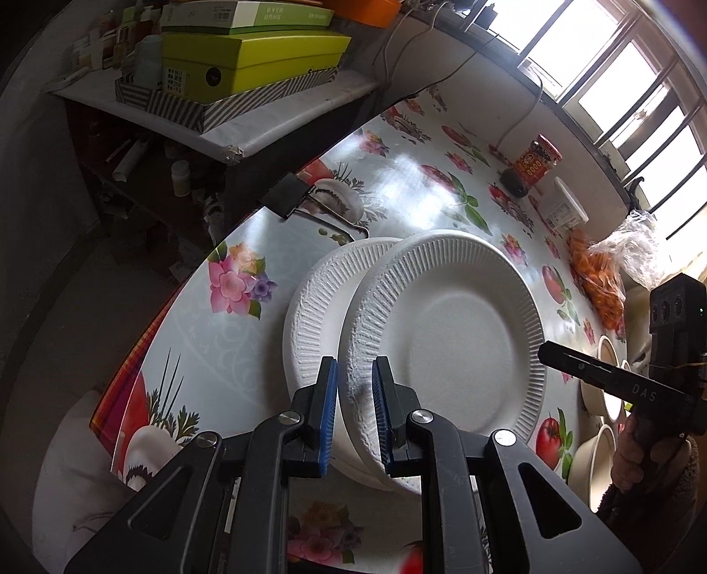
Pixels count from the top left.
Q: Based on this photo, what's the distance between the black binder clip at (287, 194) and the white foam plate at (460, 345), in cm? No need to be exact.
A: It comes to 18 cm.
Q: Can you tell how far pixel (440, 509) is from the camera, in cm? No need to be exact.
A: Looks like 4 cm.
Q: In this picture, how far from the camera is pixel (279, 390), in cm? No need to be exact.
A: It's 15 cm away.
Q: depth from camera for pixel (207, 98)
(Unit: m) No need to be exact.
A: It's about 0.22 m away.
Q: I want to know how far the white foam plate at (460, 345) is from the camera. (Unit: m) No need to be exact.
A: 0.17 m.
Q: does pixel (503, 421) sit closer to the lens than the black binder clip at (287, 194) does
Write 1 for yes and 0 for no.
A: 1
